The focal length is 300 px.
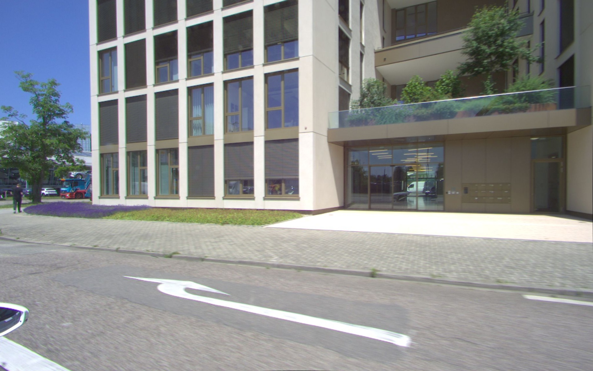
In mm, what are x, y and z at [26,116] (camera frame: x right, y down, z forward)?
(-25465, -6786, 28539)

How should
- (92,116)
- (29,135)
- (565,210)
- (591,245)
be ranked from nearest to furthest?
(591,245)
(565,210)
(92,116)
(29,135)

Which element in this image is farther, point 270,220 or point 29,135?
point 29,135

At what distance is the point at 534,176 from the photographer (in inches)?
606

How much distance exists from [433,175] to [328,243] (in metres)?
11.4

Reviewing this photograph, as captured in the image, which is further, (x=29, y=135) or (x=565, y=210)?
(x=29, y=135)

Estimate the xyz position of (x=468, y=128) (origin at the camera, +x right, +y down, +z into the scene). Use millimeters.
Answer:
(8107, -2843, 14305)

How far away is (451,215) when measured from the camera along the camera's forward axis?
1462 centimetres

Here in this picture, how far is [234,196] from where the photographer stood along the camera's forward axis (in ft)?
57.2

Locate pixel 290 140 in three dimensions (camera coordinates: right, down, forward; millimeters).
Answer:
(-327, -2575, 16166)

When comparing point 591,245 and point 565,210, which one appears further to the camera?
point 565,210

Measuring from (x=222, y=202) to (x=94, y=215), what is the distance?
6.59m

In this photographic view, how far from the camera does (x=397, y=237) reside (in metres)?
9.18

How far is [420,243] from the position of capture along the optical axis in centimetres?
828

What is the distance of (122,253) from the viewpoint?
787cm

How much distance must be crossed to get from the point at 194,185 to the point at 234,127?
4196mm

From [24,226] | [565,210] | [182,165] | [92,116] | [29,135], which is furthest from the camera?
[29,135]

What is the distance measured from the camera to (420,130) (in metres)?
15.1

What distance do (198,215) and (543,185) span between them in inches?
773

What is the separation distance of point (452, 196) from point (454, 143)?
2824 millimetres

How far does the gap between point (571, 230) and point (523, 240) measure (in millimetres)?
3148

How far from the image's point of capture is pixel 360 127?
16246 mm

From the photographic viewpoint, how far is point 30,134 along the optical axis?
89.9 ft
